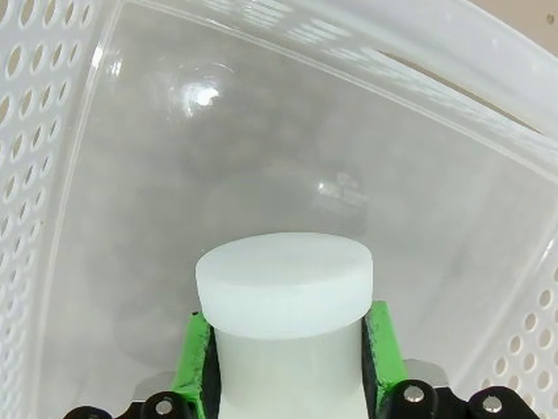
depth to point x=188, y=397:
104 mm
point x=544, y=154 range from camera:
151 mm
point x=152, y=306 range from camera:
174 mm
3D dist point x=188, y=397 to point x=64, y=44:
97 mm
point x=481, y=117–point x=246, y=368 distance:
105 mm
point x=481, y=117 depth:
141 mm
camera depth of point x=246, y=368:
127 mm
